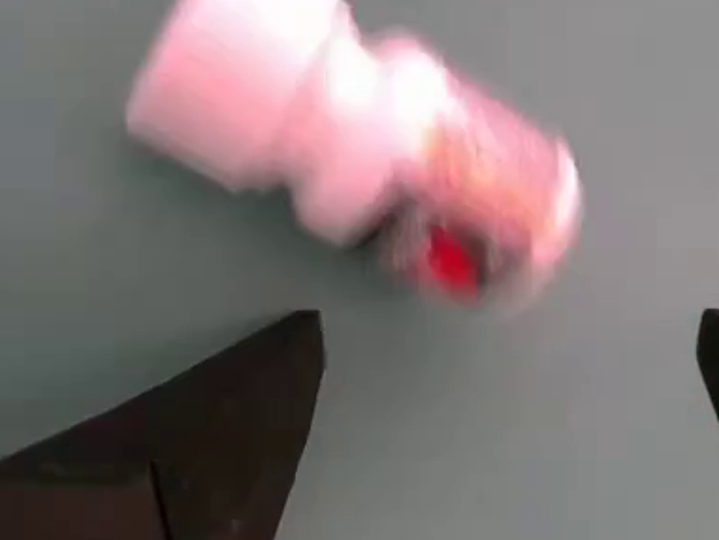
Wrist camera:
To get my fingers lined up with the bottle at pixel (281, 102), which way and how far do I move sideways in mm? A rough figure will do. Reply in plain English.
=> About 35 millimeters left, I think.
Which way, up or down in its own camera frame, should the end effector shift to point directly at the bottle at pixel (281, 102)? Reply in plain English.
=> Up from the camera's view.
